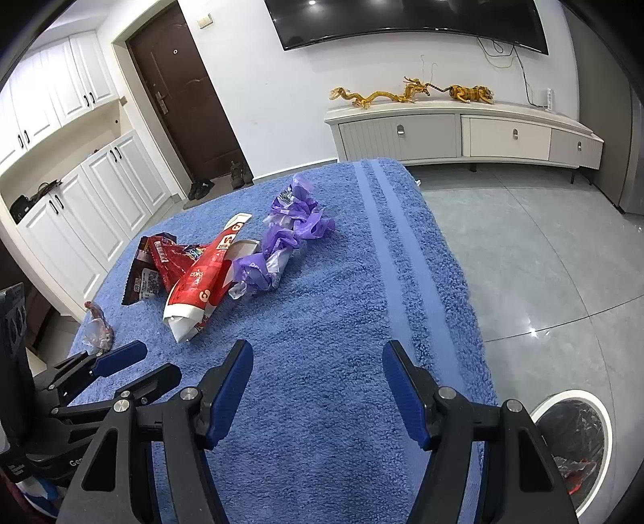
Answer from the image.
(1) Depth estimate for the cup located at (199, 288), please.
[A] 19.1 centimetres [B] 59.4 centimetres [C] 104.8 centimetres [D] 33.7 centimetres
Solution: [A] 19.1 centimetres
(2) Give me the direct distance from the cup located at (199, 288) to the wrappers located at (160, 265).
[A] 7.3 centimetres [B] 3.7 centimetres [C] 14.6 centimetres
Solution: [A] 7.3 centimetres
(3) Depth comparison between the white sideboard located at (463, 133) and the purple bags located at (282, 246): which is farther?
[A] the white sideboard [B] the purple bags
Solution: [A] the white sideboard
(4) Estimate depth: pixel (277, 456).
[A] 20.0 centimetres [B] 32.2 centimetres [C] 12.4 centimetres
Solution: [C] 12.4 centimetres
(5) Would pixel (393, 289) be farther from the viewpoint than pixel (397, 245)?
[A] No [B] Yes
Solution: [A] No
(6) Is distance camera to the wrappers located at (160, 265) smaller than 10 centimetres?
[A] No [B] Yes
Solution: [A] No
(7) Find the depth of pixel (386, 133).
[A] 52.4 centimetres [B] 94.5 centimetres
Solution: [B] 94.5 centimetres
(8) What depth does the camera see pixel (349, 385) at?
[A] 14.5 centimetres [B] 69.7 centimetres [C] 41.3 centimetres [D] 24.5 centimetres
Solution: [A] 14.5 centimetres
